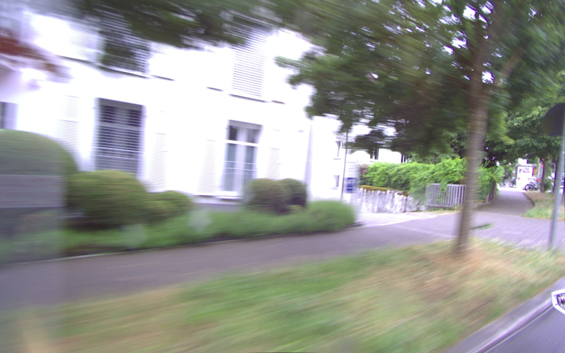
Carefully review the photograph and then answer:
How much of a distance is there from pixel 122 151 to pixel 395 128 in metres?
6.98

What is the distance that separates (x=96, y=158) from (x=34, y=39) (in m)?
6.98

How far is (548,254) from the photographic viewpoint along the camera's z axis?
495 cm

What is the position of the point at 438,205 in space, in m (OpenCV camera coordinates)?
(7.43, 1.23, 13.99)

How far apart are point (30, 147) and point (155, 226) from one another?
94.0 inches

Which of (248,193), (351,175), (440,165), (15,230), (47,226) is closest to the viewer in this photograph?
(47,226)

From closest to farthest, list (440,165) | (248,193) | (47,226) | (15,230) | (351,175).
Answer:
1. (47,226)
2. (15,230)
3. (248,193)
4. (351,175)
5. (440,165)

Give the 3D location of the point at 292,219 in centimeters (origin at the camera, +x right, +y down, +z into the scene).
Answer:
(18, 91, 675)

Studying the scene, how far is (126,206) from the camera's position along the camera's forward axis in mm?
5300

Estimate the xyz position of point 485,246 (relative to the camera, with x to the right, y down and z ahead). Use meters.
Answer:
(3.84, 1.24, 5.55)

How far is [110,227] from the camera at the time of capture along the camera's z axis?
5576 millimetres

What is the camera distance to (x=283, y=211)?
24.2 ft

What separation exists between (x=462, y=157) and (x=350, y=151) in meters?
3.28

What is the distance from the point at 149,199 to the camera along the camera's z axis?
18.9 feet

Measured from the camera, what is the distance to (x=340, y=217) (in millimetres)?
7541

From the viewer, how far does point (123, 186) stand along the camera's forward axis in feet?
17.6

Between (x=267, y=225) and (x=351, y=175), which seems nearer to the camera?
(x=267, y=225)

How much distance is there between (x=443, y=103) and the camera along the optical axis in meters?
5.51

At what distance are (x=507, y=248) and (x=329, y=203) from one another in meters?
3.83

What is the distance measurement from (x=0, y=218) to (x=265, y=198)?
4.70 m

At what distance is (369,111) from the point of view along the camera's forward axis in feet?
21.2

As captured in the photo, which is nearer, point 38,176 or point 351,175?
point 38,176
